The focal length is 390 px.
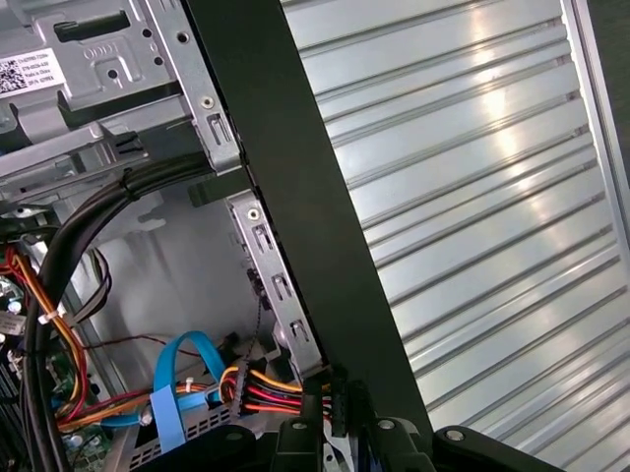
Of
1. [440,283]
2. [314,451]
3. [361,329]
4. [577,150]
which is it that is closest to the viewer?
[314,451]

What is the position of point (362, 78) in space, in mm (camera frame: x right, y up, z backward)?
(43, 148, -354)

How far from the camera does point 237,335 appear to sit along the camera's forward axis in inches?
12.96

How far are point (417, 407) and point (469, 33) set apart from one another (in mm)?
361

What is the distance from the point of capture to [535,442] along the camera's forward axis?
437 mm

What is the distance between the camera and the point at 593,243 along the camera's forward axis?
1.478 feet

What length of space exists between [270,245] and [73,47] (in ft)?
0.34

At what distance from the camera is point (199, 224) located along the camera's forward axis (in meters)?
0.32

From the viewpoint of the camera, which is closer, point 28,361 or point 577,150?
point 28,361

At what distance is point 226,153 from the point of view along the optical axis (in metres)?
0.16

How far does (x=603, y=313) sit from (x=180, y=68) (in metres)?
0.53

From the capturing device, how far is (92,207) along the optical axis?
6.95 inches

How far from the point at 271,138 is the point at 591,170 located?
1.443 feet

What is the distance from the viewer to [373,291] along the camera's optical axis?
174 millimetres

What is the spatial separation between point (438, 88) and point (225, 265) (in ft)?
0.86

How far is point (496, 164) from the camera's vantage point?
0.40 m

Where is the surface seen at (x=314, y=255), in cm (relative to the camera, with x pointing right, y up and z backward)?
(0.0, -0.6, -16.6)

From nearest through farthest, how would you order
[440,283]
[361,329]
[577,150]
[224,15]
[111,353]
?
[224,15] < [361,329] < [111,353] < [440,283] < [577,150]

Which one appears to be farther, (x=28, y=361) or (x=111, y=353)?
(x=111, y=353)

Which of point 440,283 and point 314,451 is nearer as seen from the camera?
point 314,451

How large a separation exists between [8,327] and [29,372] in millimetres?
57

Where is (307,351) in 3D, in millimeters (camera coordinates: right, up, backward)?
(-3, -49, -171)

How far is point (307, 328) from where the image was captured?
0.558ft
